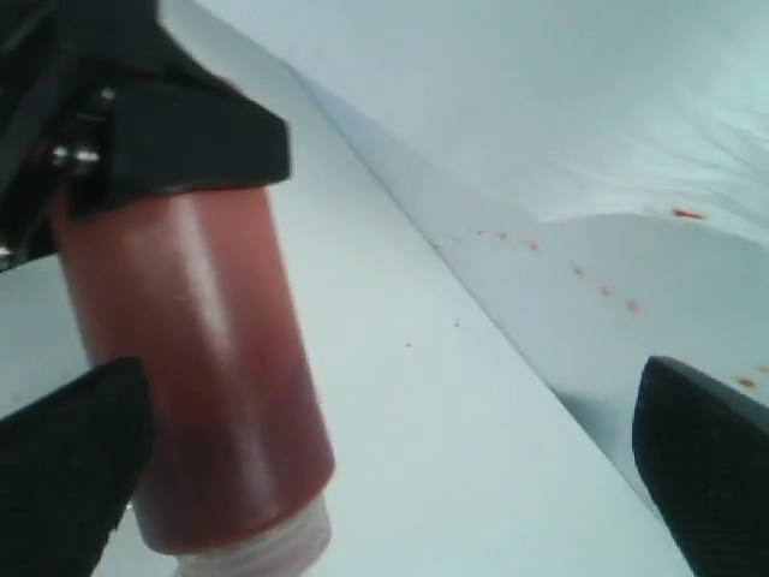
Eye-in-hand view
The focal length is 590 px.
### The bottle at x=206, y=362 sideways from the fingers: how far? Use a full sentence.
For the fingers to line up with the bottle at x=206, y=362, the hand should shift 1.5 in left.

